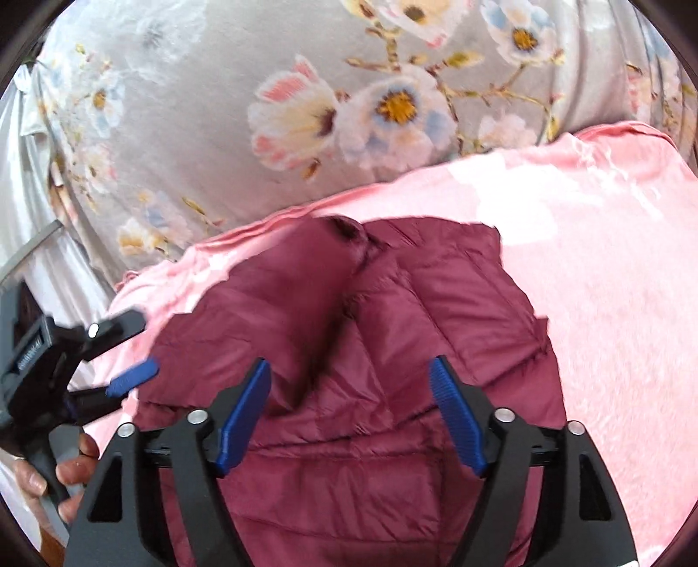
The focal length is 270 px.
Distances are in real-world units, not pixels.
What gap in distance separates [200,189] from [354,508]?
59.6 cm

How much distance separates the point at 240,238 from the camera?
22.46 inches

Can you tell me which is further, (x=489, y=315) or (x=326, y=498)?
(x=489, y=315)

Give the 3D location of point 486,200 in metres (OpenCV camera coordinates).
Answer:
(0.193, -0.133, 0.336)

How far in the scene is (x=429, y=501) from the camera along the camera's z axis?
112 millimetres

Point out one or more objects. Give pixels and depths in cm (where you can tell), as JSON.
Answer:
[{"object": "pink blanket", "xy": [611, 271]}, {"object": "grey floral sheet", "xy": [306, 87], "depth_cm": 33.3}]

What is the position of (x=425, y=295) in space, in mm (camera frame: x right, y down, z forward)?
(65, 2, 230)

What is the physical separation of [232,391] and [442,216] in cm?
34.0

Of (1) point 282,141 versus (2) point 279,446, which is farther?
(1) point 282,141

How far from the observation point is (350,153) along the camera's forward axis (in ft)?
1.437

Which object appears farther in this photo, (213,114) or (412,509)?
(213,114)

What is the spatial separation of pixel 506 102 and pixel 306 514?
0.623 metres

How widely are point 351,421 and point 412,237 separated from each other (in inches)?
8.35

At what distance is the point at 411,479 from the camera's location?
12.7cm

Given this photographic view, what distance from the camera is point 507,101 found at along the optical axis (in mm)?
341

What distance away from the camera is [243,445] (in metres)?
0.076

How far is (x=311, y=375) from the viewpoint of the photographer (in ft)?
0.731

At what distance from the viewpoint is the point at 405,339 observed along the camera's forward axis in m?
0.209
